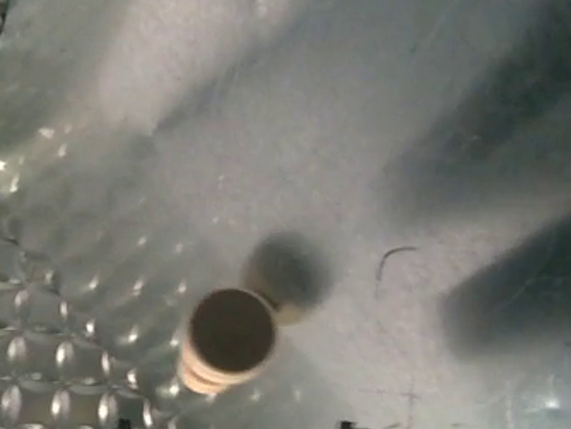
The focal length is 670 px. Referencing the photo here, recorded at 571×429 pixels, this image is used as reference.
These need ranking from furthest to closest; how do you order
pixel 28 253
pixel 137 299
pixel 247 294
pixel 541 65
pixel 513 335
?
1. pixel 28 253
2. pixel 137 299
3. pixel 247 294
4. pixel 513 335
5. pixel 541 65

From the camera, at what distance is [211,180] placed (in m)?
0.108

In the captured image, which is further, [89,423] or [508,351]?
[89,423]

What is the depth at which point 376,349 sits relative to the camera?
106 millimetres

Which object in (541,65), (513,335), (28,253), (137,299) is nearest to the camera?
(541,65)

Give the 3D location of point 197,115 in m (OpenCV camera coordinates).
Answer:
(-0.013, -0.015, 0.102)

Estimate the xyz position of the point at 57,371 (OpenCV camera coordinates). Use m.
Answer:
(-0.058, 0.040, 0.164)

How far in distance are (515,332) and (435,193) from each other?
0.021m

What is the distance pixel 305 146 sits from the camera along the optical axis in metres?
0.090

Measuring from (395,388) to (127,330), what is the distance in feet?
0.250

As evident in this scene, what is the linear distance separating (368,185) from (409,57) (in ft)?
0.067

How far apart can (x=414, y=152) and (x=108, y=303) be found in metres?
0.102

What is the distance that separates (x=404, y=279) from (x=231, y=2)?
0.142ft

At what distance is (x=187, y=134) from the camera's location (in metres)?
0.106

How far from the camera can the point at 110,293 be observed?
15.6 centimetres

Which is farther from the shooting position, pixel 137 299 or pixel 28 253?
pixel 28 253

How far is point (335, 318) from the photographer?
108mm

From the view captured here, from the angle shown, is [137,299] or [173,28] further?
[137,299]

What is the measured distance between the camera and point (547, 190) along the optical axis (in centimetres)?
7.1

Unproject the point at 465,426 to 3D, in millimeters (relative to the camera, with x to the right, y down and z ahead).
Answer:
(27, 32, 103)

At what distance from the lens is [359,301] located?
0.102m

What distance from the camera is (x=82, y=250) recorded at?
0.152 m
